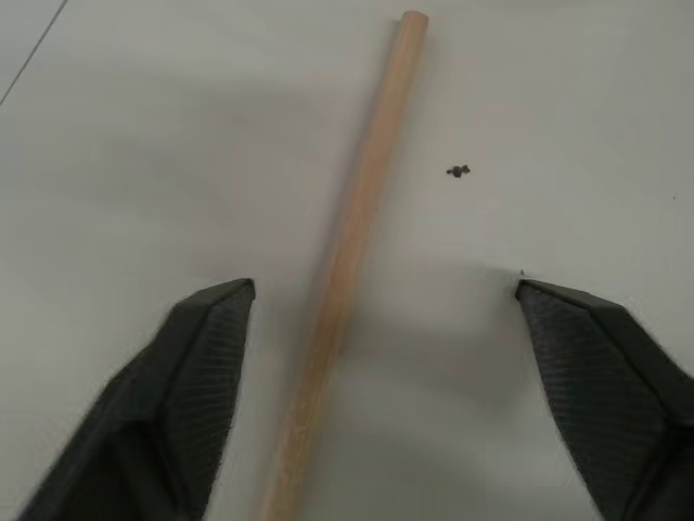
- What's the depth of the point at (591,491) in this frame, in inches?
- 2.9in from the camera.
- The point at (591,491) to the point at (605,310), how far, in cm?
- Estimated: 3.1cm.
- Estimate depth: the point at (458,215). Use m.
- The depth is 0.105m.
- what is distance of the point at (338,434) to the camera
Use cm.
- 9.4cm.
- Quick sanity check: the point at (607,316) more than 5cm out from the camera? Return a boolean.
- true
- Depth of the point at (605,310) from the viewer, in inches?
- The camera is 3.0in from the point at (605,310).
